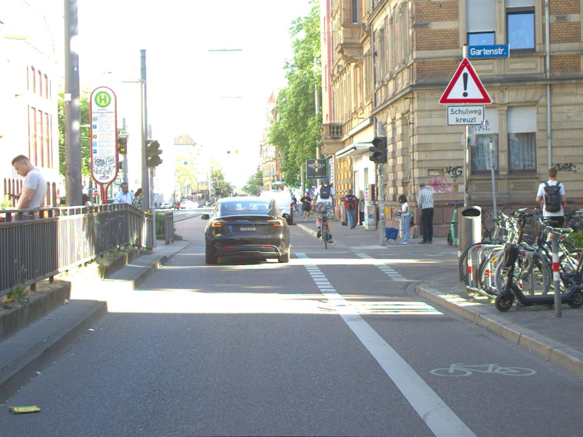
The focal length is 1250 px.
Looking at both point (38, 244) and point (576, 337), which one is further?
point (38, 244)

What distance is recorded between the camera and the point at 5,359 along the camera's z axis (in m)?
10.6

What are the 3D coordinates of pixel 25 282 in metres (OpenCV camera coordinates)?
(-2.86, 0.68, 13.40)

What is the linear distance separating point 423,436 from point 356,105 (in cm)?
5916

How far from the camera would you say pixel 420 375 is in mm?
10658

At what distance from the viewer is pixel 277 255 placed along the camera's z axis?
2631 cm

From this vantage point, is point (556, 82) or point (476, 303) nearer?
point (476, 303)

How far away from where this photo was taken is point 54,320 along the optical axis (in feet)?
45.6

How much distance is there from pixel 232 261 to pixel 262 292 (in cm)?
814

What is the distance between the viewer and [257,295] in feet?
63.3

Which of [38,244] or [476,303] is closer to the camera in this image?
[38,244]

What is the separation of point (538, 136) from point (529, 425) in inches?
1232

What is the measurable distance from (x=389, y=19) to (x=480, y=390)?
1571 inches

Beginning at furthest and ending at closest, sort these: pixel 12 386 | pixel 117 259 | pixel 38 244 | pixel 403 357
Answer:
pixel 117 259, pixel 38 244, pixel 403 357, pixel 12 386

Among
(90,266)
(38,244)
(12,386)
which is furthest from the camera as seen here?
(90,266)

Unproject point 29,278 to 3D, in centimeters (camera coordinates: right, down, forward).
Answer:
(-282, 64, 1341)

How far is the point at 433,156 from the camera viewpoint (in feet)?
127

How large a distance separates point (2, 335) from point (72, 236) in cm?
557

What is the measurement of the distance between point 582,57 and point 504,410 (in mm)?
30323

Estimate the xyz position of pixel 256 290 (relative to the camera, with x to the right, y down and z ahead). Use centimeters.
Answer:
(-57, 115, 2008)

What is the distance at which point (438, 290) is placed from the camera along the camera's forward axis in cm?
1935

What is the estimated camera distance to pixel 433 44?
127 ft

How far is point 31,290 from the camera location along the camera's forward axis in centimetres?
1305
